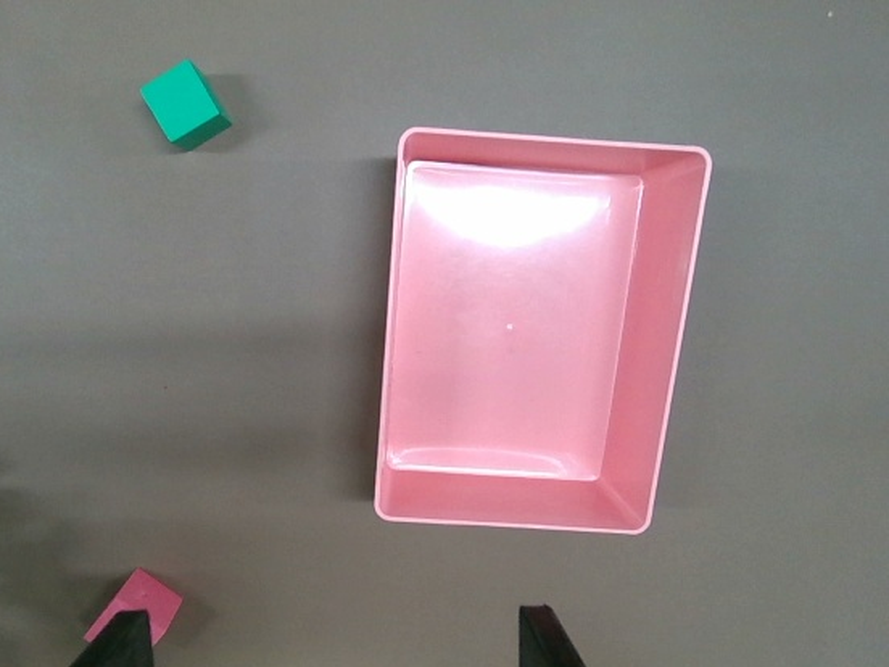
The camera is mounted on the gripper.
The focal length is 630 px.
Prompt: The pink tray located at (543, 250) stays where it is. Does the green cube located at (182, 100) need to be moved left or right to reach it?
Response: Right

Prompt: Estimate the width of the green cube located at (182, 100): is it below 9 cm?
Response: Yes

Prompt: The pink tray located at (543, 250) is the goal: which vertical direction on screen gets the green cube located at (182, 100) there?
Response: Down

